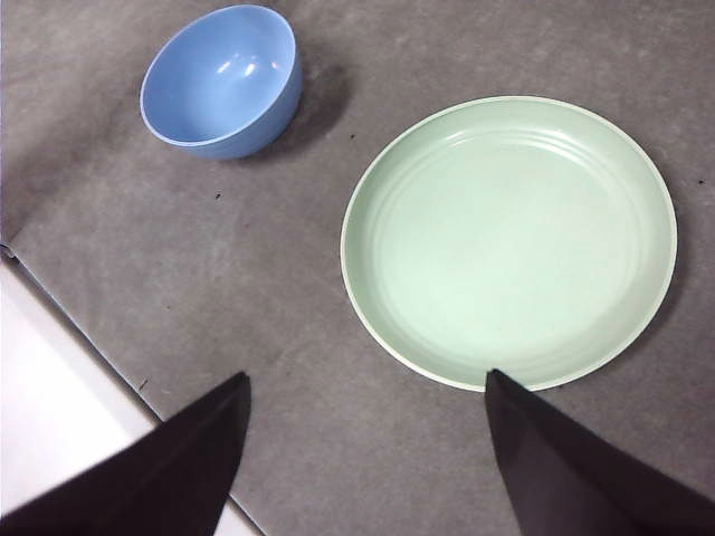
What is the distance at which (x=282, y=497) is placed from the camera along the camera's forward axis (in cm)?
31.4

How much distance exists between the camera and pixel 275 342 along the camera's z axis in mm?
354

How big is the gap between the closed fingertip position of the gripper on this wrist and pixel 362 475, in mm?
207

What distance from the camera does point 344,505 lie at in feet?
0.991

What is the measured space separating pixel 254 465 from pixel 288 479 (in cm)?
2.6

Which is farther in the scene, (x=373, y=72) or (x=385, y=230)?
(x=373, y=72)

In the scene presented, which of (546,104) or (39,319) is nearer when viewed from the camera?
(546,104)

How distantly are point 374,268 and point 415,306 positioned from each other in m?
0.038

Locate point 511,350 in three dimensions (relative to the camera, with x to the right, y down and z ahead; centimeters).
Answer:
(8.7, 5.0, 30.3)

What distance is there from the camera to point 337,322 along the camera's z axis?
347 millimetres

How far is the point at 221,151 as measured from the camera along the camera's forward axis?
0.378 meters

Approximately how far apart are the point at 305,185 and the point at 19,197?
29.7 cm

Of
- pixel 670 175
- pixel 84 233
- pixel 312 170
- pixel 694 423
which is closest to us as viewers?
pixel 694 423

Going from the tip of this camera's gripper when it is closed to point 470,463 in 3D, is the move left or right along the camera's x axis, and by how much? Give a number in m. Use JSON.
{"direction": "right", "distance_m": 0.059}

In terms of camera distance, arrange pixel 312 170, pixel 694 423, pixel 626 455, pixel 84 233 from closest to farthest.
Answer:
pixel 626 455, pixel 694 423, pixel 312 170, pixel 84 233

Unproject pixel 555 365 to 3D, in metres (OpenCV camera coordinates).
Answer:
(0.107, 0.056, 0.286)

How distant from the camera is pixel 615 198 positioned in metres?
0.318

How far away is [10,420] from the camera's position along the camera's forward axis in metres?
0.388

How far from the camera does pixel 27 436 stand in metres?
0.378

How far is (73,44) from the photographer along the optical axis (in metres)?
0.551

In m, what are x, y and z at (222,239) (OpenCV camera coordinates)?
(-0.114, -0.021, 0.399)

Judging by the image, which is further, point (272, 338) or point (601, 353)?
point (272, 338)

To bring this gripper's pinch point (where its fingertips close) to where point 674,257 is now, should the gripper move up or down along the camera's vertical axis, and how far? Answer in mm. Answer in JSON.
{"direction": "up", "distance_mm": 35}

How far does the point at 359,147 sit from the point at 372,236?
0.280ft

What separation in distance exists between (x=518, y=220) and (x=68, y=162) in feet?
1.371

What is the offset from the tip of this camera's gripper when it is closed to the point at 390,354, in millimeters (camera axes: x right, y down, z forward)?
(15, 28, 206)

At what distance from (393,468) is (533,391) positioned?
95 mm
